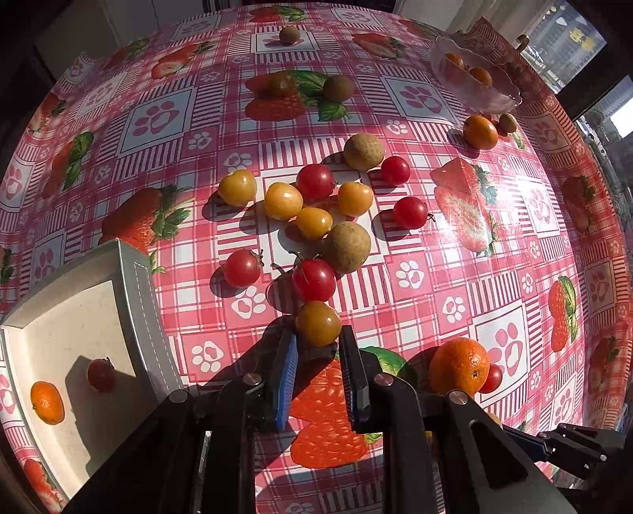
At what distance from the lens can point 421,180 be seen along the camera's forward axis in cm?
16.3

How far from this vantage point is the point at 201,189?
143mm

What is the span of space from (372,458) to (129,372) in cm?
16.5

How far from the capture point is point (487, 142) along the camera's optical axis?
6.39 inches

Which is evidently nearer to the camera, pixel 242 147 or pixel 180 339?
pixel 180 339

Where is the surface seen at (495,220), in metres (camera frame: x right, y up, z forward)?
(0.151, 0.042, 0.166)

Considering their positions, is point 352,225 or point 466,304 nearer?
point 352,225

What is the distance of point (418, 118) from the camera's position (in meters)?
0.18

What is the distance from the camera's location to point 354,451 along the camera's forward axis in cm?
12.0

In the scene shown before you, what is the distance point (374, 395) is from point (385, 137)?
0.586 feet

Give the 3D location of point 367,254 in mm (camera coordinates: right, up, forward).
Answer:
(26, 8, 127)

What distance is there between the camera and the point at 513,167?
0.615 ft

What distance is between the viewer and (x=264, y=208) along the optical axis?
14.5 centimetres

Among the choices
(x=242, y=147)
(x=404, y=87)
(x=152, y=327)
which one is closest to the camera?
(x=152, y=327)

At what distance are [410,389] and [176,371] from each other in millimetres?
123

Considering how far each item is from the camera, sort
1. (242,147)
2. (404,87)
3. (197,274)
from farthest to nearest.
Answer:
(404,87) → (242,147) → (197,274)

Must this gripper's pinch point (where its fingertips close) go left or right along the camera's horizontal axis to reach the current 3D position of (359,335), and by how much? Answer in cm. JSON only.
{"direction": "right", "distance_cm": 2.4}

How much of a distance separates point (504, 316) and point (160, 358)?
9.18 inches

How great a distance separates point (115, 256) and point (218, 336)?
0.257ft

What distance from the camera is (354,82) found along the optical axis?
18.2 cm

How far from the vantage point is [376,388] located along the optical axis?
7.5 cm

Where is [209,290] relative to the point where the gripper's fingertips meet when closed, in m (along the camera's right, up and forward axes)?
(-0.063, 0.023, 0.001)

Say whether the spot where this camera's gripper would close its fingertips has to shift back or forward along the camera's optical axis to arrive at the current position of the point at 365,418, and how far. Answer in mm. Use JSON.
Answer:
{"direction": "back", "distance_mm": 64}

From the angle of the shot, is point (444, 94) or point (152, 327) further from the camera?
point (444, 94)

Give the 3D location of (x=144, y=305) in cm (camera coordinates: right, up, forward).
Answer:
(-9.3, -1.9, 10.7)

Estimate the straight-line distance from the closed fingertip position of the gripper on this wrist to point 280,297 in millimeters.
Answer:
29

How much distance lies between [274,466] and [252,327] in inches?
3.59
